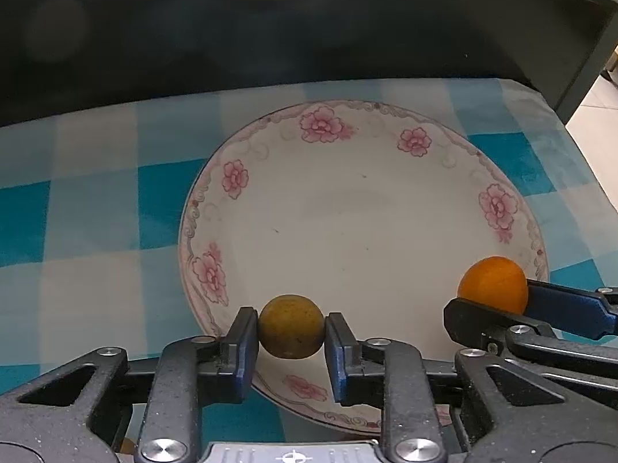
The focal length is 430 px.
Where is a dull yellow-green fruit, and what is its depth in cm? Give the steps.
Position in the image: (291, 326)
Opposite edges: (291, 294), (291, 359)
Span in pixels = 359 - 294 = 65 px
Real span ≈ 2.3 cm
Depth = focal length · real span / span in pixels = 430 · 2.3 / 65 = 15.2 cm
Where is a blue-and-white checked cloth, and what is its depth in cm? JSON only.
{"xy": [25, 227], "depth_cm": 21.4}
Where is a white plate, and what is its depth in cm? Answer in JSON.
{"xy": [352, 203], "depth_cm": 24.0}
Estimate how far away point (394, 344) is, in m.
0.108
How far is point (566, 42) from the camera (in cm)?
29.2
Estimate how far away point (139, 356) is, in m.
0.188
